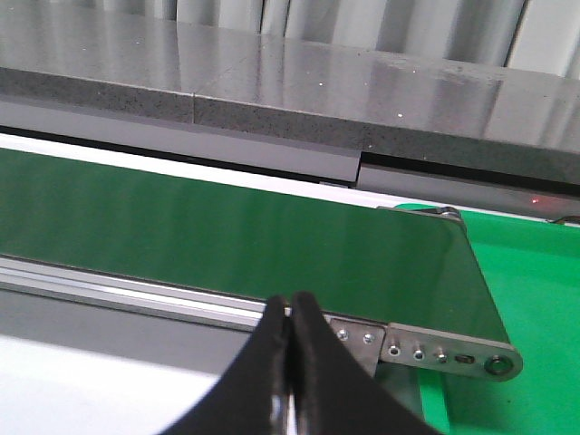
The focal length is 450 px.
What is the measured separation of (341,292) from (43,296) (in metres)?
0.208

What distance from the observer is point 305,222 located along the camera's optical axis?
0.372m

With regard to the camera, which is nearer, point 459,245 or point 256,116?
point 459,245

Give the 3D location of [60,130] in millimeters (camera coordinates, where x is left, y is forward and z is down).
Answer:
(313, 622, -106)

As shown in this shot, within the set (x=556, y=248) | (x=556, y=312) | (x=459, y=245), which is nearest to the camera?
(x=459, y=245)

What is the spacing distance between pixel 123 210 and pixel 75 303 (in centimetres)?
7.9

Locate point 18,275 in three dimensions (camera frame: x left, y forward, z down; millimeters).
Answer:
(176, 295, 45)

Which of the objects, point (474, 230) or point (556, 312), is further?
point (474, 230)

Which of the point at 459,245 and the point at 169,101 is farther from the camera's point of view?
the point at 169,101

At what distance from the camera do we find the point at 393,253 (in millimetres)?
345

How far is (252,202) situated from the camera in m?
0.391

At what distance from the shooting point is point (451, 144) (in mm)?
545

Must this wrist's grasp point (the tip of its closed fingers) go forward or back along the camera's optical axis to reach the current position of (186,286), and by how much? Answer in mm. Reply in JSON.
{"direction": "forward", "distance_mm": 169}

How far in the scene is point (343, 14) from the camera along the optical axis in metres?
1.061

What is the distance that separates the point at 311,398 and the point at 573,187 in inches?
23.91

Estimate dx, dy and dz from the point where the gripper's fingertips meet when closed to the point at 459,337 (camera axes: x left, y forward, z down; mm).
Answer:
(-100, 151, 46)

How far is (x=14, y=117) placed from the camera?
2.040 ft

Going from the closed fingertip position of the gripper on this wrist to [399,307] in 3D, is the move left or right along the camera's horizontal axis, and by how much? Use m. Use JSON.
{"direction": "right", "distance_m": 0.069}

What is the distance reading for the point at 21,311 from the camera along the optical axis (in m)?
0.325

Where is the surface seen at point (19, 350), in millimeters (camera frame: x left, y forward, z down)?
(185, 311, 99)

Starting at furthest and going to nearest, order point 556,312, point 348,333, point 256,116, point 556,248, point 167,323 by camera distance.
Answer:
point 256,116
point 556,248
point 556,312
point 167,323
point 348,333

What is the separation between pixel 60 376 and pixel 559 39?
1.153 m

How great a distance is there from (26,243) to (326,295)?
0.206 meters

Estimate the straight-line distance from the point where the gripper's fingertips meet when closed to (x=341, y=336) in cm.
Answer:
17.1

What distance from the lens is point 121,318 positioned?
0.313 meters

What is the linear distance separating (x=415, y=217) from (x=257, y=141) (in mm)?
266

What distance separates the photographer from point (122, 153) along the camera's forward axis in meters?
0.614
